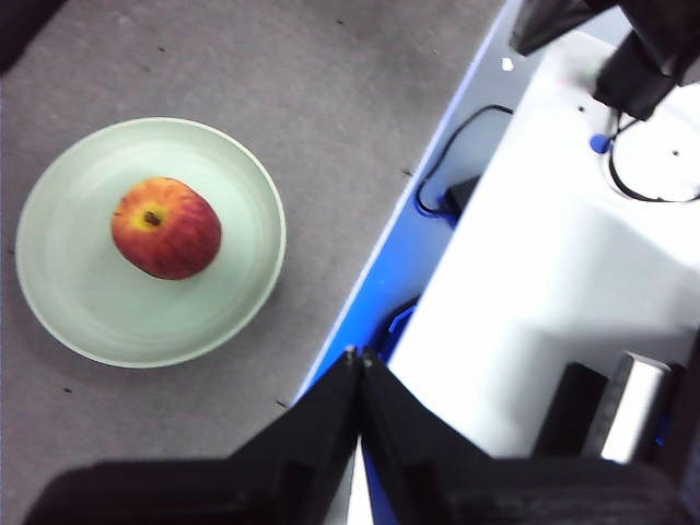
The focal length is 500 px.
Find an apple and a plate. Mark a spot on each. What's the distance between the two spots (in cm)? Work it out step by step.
Apple: pixel (166, 230), depth ≈ 33.8 cm
Plate: pixel (120, 316), depth ≈ 37.8 cm
Difference across the image ≈ 8.1 cm
Depth difference = 37.8 - 33.8 = 4.0 cm
Distance = sqrt(difference across the image^2 + depth difference^2) = sqrt(8.1^2 + 4.0^2) = 9.0 cm
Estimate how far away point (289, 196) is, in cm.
42.4
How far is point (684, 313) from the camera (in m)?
0.42
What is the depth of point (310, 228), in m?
0.42
